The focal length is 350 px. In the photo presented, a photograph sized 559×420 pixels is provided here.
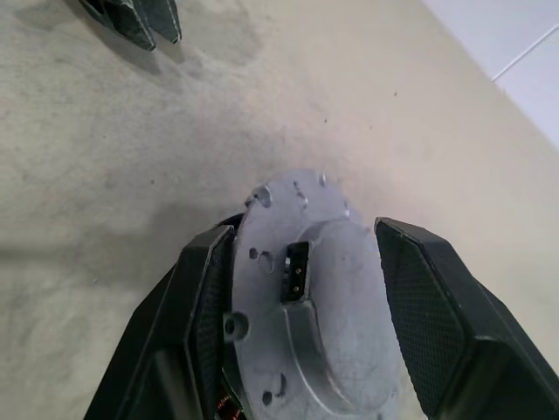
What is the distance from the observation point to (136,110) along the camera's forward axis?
16.8 centimetres

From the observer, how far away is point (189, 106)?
18.8cm

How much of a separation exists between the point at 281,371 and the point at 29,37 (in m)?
0.181

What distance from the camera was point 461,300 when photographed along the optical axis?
63 millimetres

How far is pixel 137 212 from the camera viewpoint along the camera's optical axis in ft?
0.467

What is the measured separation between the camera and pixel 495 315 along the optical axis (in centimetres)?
6.0

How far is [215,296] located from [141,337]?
0.061 feet

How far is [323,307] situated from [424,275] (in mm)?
30

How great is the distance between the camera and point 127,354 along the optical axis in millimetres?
61

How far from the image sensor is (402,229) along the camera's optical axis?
0.088m

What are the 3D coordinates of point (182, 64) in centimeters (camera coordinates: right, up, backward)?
(-5.5, 8.6, -20.3)

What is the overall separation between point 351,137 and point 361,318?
0.569ft

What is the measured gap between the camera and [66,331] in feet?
0.361

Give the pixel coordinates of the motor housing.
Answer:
(306, 306)

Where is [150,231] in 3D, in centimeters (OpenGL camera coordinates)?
(-5.1, -0.9, -14.1)

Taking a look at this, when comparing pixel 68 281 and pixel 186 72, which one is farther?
pixel 186 72

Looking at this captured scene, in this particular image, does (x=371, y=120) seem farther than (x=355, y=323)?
Yes

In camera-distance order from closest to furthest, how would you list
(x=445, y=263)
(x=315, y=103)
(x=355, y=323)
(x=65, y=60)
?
(x=445, y=263)
(x=355, y=323)
(x=65, y=60)
(x=315, y=103)
